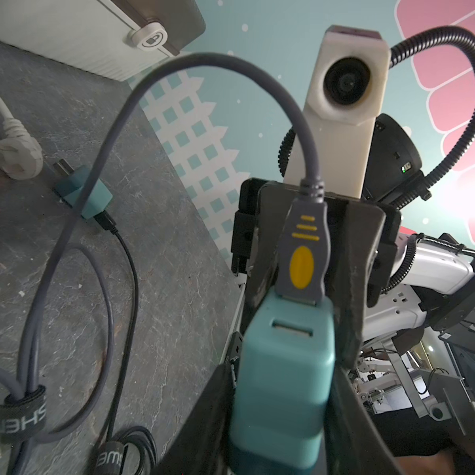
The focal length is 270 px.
Question: Operator check: the plug at (17, 152) left or right of TCP?
Answer: Left

Question: how far ahead along the gripper direction is the plug at (17, 152)
A rough figure will do.
Answer: 18 centimeters

